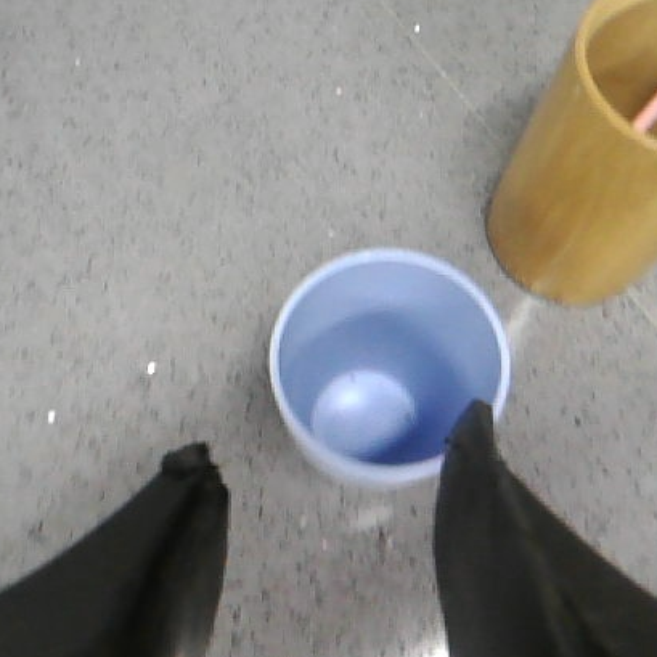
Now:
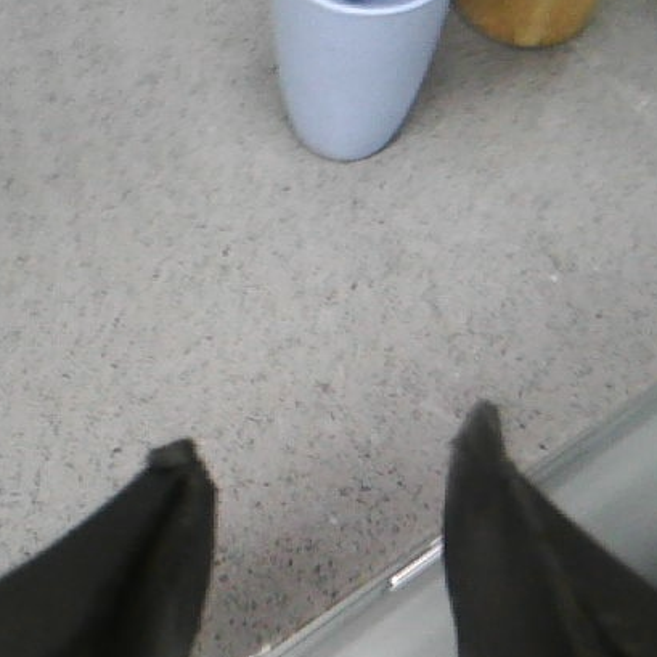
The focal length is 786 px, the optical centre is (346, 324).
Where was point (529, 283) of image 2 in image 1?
hidden
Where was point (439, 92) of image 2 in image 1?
hidden
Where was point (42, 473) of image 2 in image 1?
out of view
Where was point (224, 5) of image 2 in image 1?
[223, 266]
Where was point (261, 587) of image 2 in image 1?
out of view
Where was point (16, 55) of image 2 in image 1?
out of view
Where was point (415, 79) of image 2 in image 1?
hidden
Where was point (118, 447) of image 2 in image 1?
out of view
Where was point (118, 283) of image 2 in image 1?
out of view
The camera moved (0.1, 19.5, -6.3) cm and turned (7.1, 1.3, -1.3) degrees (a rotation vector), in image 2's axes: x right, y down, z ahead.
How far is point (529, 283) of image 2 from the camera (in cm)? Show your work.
Same point in image 1: hidden, so can't triangulate
Depth ≈ 37.4 cm
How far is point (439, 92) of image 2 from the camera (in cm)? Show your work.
Same point in image 1: hidden, so can't triangulate
Depth ≈ 42.3 cm
